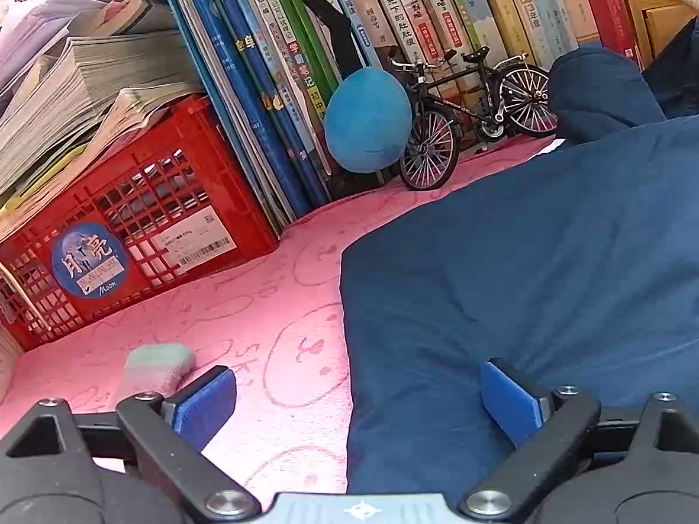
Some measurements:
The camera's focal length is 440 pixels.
Input: After the toy bicycle at (512, 100) and the blue plush at (367, 122) trade places, the blue plush at (367, 122) ends up on which side of where it started in the image, right or left?
Output: right
Input: Suppose a light puff of air blows the blue plush at (367, 122) slightly toward the camera's left. Do the blue plush at (367, 122) and the toy bicycle at (512, 100) end up closer together or further apart?
Output: further apart
Input: Should the camera pan right to bring the red crate at (121, 215) to the centre of the shot?
Output: no
